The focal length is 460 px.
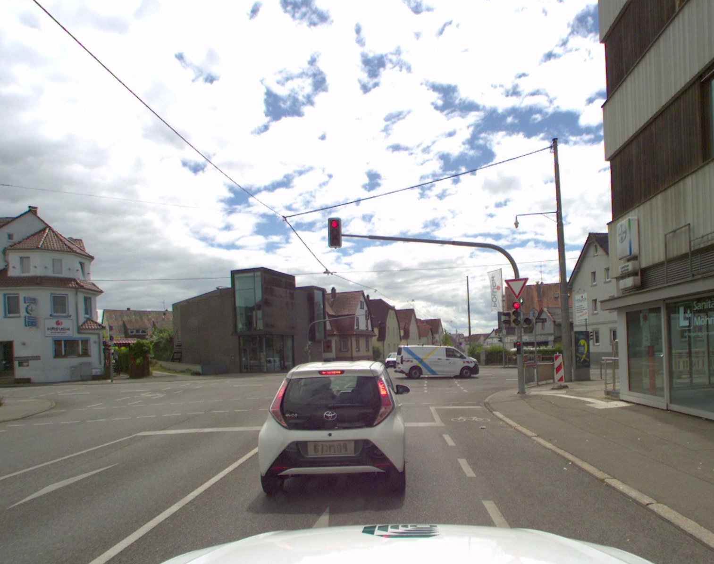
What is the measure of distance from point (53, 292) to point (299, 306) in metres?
21.5

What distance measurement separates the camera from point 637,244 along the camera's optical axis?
9.94 meters

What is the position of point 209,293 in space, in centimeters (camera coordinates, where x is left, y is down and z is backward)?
(1505, 140, -4929)

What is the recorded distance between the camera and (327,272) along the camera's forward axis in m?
30.8

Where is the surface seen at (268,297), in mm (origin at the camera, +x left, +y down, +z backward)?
(8073, 1626, -43830)

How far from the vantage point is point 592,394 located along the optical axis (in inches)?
499

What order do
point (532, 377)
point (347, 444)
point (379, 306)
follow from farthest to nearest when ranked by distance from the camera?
point (379, 306)
point (532, 377)
point (347, 444)

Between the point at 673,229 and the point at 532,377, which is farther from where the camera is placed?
the point at 532,377

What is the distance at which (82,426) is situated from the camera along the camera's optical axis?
12401 millimetres

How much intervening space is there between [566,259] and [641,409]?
1467 cm

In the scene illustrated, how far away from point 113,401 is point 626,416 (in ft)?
64.1

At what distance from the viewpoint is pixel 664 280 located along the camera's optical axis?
29.2ft

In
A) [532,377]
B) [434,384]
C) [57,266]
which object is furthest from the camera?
[57,266]

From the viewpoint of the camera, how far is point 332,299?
67.1 m

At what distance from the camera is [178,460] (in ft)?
22.4

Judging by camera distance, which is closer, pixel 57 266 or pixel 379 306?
pixel 57 266

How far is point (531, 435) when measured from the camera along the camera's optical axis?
782 centimetres

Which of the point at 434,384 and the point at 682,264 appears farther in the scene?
the point at 434,384

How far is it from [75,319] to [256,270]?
14.7 m

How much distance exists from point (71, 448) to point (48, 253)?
35.2 metres

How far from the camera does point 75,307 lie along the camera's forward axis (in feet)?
125

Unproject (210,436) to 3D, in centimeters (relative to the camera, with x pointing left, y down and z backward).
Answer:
(286, 302, -892)

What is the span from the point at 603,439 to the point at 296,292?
44.5 metres
